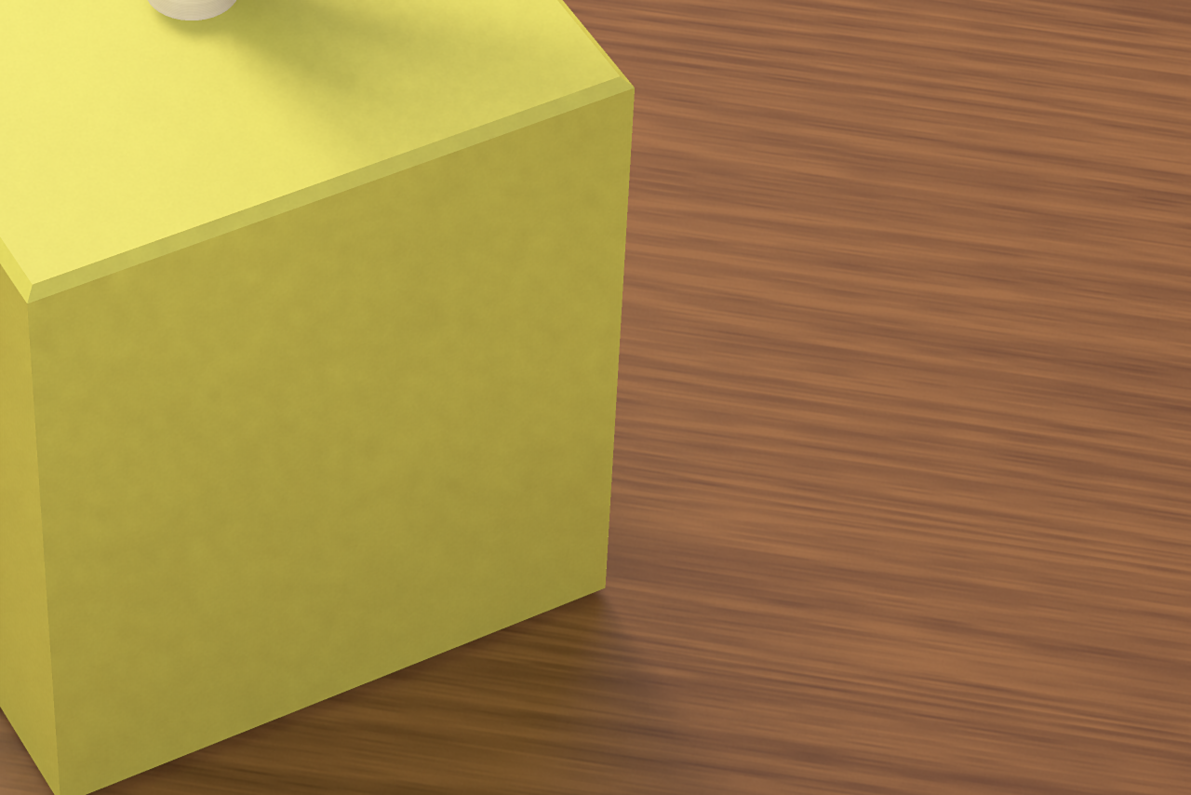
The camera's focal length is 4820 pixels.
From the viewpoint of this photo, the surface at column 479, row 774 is 0.937 m away.
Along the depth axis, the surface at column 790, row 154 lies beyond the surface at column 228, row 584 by 0.156 m.
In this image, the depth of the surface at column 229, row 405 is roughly 0.873 m.
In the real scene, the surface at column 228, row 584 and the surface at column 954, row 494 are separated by 0.168 m, point to point.
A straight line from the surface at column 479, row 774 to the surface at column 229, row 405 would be 0.106 m long.
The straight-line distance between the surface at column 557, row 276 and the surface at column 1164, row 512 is 0.164 m.
